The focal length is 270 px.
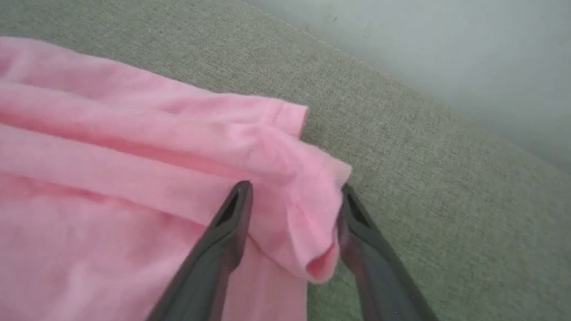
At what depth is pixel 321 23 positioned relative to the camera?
0.27 metres

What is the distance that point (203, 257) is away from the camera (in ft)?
0.23

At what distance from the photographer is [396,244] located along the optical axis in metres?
0.12

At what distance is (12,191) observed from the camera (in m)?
0.10

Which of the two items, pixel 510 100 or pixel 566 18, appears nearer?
pixel 566 18

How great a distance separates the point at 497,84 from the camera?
0.22 metres

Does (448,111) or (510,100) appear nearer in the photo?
(448,111)

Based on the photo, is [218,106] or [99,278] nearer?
[99,278]

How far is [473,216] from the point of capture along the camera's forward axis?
0.13m

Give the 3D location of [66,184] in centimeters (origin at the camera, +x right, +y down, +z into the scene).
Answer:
(-8.2, 0.9, 10.1)

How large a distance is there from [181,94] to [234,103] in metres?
0.03

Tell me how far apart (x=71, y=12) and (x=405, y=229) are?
218 mm

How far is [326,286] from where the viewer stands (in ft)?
0.36

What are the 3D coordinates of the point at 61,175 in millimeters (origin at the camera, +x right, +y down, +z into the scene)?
(-84, 6, 101)

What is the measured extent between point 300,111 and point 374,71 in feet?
0.24

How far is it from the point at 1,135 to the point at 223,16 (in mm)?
129

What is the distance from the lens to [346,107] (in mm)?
150

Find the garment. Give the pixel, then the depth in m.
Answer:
(81, 177), 0.101 m
